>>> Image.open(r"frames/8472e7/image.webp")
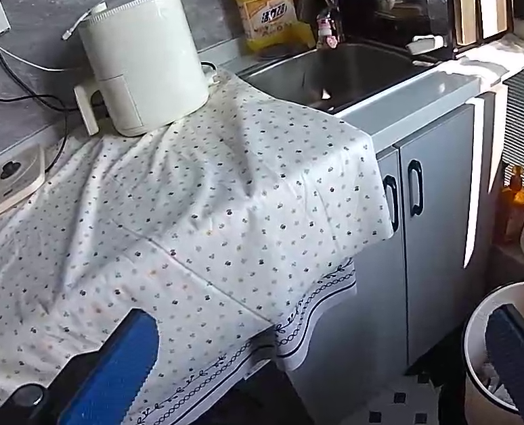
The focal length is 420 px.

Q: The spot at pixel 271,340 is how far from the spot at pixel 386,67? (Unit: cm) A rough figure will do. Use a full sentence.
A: The estimated distance from the spot at pixel 271,340 to the spot at pixel 386,67 is 60 cm.
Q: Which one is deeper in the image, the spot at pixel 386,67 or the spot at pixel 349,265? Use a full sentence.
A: In this photo, of the spot at pixel 349,265 and the spot at pixel 386,67, the more distant one is the spot at pixel 386,67.
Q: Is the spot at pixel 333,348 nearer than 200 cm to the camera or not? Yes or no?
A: Yes
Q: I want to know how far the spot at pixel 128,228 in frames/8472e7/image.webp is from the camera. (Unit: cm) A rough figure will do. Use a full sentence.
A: The spot at pixel 128,228 in frames/8472e7/image.webp is at a depth of 55 cm.
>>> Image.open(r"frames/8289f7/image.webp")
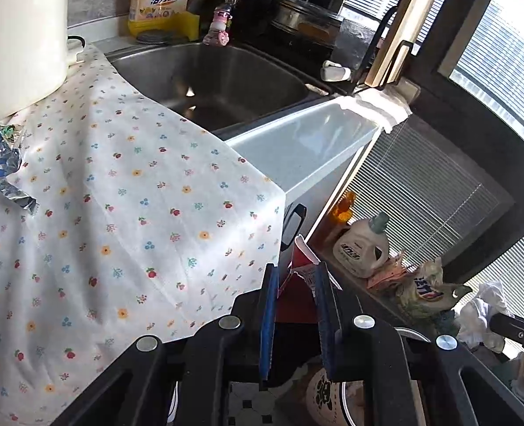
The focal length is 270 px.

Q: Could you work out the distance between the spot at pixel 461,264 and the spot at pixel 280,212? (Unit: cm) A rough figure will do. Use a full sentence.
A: The 3D distance between the spot at pixel 461,264 and the spot at pixel 280,212 comes to 74 cm.
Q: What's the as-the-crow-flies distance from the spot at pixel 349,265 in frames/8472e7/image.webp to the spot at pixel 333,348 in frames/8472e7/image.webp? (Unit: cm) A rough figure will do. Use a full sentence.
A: The distance of the spot at pixel 349,265 in frames/8472e7/image.webp from the spot at pixel 333,348 in frames/8472e7/image.webp is about 25 cm.
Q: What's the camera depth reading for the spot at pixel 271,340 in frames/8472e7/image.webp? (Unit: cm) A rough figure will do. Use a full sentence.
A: From the lens, the spot at pixel 271,340 in frames/8472e7/image.webp is about 63 cm away.
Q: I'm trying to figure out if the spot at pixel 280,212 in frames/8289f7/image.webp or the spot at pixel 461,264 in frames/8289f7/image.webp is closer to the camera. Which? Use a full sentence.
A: Between the spot at pixel 280,212 in frames/8289f7/image.webp and the spot at pixel 461,264 in frames/8289f7/image.webp, the one closer to the camera is the spot at pixel 280,212 in frames/8289f7/image.webp.
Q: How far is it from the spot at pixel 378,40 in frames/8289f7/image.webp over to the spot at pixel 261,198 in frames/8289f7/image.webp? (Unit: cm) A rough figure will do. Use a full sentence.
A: The distance of the spot at pixel 378,40 in frames/8289f7/image.webp from the spot at pixel 261,198 in frames/8289f7/image.webp is about 35 cm.
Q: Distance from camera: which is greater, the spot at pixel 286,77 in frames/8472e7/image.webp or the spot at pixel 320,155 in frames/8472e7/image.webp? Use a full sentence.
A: Of the spot at pixel 286,77 in frames/8472e7/image.webp and the spot at pixel 320,155 in frames/8472e7/image.webp, the one with the larger depth is the spot at pixel 286,77 in frames/8472e7/image.webp.
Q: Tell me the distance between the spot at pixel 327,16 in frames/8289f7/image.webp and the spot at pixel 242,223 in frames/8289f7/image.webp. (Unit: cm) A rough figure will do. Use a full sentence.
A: The Euclidean distance from the spot at pixel 327,16 in frames/8289f7/image.webp to the spot at pixel 242,223 in frames/8289f7/image.webp measures 45 cm.
